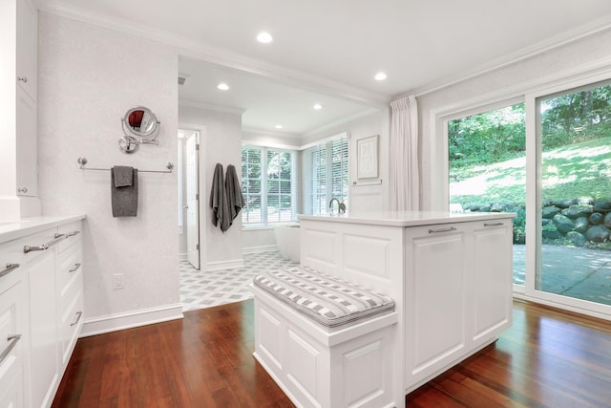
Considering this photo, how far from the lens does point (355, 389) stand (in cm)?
125

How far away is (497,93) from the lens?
3102mm

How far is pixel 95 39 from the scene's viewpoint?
2236 mm

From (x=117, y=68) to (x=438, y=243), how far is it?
266cm

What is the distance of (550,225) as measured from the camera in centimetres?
281

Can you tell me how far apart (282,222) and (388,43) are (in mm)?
4222

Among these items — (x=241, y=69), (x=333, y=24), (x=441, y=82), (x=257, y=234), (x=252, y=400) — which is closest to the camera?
(x=252, y=400)

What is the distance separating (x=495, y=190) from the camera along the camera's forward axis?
328 cm

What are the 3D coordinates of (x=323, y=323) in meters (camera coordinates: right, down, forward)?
(0.07, 0.48, 1.18)

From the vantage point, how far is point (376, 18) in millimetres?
2396

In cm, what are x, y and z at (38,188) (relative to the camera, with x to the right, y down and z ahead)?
(-189, -11, 205)

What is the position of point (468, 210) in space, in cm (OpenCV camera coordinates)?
(200, 8, 356)

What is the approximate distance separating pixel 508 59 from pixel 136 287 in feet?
13.5

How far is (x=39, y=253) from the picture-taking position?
3.84ft

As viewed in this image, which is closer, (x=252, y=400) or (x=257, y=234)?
(x=252, y=400)

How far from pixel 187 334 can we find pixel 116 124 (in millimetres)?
1737

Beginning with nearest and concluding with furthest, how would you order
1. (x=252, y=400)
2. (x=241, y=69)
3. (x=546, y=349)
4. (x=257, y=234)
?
(x=252, y=400), (x=546, y=349), (x=241, y=69), (x=257, y=234)

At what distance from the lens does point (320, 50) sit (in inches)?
113

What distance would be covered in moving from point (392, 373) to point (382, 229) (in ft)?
2.21

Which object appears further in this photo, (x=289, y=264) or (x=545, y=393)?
(x=289, y=264)

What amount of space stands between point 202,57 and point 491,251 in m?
2.84

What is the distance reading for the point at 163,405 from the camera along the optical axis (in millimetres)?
1414

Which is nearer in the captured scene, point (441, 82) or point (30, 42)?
point (30, 42)
